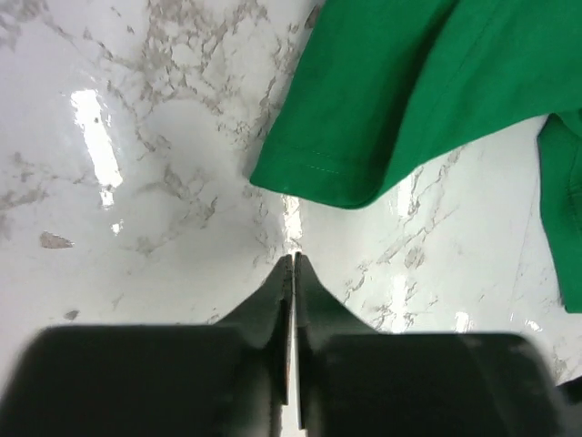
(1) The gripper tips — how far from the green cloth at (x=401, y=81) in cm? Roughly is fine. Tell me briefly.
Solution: My estimate: 9 centimeters.
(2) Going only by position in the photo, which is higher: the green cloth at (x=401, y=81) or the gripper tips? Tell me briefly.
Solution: The green cloth at (x=401, y=81) is higher in the photo.
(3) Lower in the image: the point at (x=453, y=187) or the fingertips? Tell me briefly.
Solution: In the image, the fingertips appear lower than the point at (x=453, y=187).
